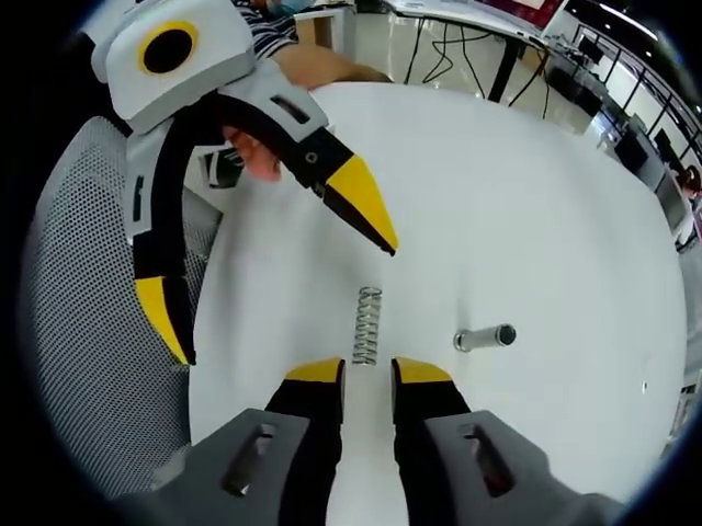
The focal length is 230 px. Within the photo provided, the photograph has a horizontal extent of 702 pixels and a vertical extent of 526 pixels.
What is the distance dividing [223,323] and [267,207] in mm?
108

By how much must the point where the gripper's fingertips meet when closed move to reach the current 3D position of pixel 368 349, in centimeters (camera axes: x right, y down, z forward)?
(0.1, -0.2, 2.0)

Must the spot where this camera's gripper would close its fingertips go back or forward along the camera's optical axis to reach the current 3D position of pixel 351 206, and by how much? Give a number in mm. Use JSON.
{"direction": "back", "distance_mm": 25}

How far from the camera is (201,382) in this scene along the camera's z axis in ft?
0.439

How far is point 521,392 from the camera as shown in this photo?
0.125 metres

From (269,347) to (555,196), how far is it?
0.334 meters

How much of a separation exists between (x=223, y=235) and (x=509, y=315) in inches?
9.95

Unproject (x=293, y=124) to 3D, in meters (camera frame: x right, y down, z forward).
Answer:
(-0.030, -0.061, 0.089)

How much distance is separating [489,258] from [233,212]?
23.3 centimetres

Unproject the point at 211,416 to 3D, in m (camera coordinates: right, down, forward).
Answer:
(-0.118, 0.125, 0.123)

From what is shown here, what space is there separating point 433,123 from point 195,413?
1.278ft

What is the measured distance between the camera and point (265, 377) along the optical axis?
5.46 inches

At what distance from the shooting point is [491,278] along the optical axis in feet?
0.536

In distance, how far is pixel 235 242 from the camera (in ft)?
0.595

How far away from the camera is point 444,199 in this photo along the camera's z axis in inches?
7.60

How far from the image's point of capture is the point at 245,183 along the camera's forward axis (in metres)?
0.209

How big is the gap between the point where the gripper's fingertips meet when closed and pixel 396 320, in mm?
41

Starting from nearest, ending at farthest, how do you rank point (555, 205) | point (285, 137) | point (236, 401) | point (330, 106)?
1. point (285, 137)
2. point (236, 401)
3. point (555, 205)
4. point (330, 106)

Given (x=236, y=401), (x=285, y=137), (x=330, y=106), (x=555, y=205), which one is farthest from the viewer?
(x=330, y=106)

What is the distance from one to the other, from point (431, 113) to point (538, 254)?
0.215 meters

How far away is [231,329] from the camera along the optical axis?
0.152 metres

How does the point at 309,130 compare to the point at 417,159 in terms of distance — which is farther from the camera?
the point at 417,159

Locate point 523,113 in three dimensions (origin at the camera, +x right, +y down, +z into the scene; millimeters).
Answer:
(288, -257, 272)

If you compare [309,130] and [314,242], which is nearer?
[309,130]

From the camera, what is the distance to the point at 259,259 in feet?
0.573

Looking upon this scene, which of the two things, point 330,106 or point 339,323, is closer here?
point 339,323

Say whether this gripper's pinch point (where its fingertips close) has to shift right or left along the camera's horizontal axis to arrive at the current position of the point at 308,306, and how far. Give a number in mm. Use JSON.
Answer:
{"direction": "left", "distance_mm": 40}
